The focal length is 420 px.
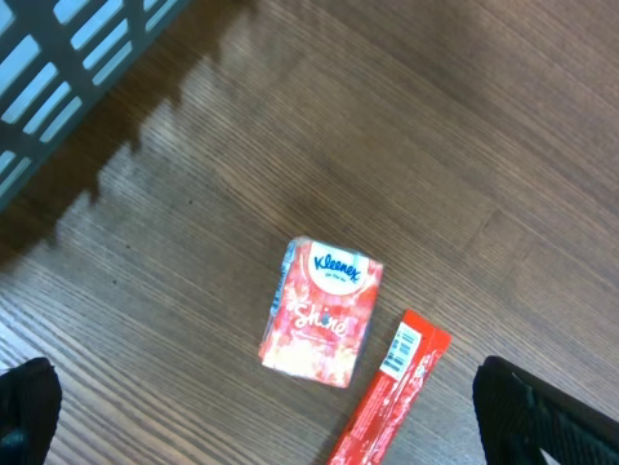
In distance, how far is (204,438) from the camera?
246 millimetres

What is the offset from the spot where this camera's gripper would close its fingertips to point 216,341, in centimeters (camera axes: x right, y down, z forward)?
(-4.7, 3.2, 15.5)

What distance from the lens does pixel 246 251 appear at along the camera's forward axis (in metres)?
0.26

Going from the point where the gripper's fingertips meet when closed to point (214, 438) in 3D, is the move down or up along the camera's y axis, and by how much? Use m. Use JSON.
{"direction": "down", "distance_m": 0.091}

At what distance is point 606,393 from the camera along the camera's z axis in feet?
1.02

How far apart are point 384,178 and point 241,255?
105 millimetres

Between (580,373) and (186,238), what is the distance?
0.935ft

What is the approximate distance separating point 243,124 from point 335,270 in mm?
107

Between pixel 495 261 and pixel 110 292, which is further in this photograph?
pixel 495 261

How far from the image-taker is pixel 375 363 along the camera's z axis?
0.895ft

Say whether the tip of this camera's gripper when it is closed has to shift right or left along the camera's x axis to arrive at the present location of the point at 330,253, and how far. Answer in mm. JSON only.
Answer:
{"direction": "right", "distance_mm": 22}

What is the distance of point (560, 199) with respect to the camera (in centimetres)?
30.9

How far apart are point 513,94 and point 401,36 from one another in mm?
89

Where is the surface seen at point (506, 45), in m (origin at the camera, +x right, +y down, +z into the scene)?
(0.136, -0.130, 0.304)

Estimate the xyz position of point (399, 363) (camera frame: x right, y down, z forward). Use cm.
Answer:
(5.7, 8.4, 27.4)

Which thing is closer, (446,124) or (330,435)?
(330,435)

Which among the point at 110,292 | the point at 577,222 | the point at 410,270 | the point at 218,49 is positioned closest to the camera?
the point at 110,292

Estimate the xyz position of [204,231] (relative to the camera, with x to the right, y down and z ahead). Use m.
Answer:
(-0.064, 0.000, 0.250)

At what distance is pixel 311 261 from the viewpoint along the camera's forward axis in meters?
0.24

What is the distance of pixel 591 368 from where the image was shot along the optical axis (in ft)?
1.01

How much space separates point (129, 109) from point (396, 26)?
18.3 centimetres

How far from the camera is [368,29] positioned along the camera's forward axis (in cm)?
28.1

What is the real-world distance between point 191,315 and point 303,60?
0.18 m

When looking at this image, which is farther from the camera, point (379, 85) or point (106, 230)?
point (379, 85)

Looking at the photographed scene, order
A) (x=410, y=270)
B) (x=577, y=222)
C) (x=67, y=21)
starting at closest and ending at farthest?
(x=67, y=21), (x=410, y=270), (x=577, y=222)

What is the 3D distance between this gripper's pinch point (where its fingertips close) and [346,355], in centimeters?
15.3

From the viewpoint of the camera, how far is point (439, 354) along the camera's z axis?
28.2cm
